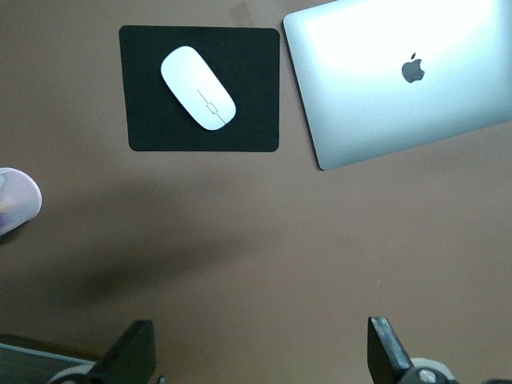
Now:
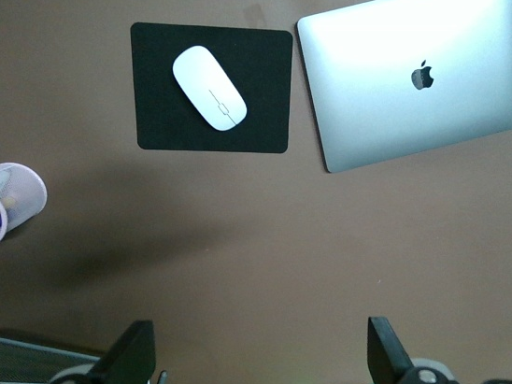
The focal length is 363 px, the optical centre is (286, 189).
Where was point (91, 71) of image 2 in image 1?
[81, 75]
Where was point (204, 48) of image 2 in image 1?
[191, 48]
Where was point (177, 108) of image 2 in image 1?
[166, 110]
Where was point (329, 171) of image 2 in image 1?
[321, 169]
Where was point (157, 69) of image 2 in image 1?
[146, 71]
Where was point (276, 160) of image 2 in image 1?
[267, 159]
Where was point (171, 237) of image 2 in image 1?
[165, 239]
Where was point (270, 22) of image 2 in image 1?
[256, 21]
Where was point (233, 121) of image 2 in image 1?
[222, 121]
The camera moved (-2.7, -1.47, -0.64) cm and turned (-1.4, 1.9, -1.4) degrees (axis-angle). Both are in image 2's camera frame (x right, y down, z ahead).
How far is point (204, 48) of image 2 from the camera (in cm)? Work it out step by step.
In image 1: (191, 48)
Lens distortion: small
Without the rotation = (191, 48) rotated by (1.4, -1.9, 1.4) degrees = (181, 34)
Disparity in x = 181 - 204 = -23 px
Pixels from centre = 181 - 286 = -105 px
Depth = (focal length × move right - pixels from centre × move ahead) / disparity = (363 × (-2.7) - (-105) × (-0.64)) / (-23) = (-980.1 - 67.2) / (-23) = -1047.3 / (-23) = 45.5 cm
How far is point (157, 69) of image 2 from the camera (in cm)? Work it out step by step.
In image 1: (146, 71)
Lens distortion: small
Without the rotation = (146, 71) rotated by (1.4, -1.9, 1.4) degrees = (134, 56)
Disparity in x = 134 - 157 = -23 px
Pixels from centre = 134 - 286 = -152 px
Depth = (focal length × move right - pixels from centre × move ahead) / disparity = (363 × (-2.7) - (-152) × (-0.64)) / (-23) = (-980.1 - 97.28) / (-23) = -1077.38 / (-23) = 46.8 cm
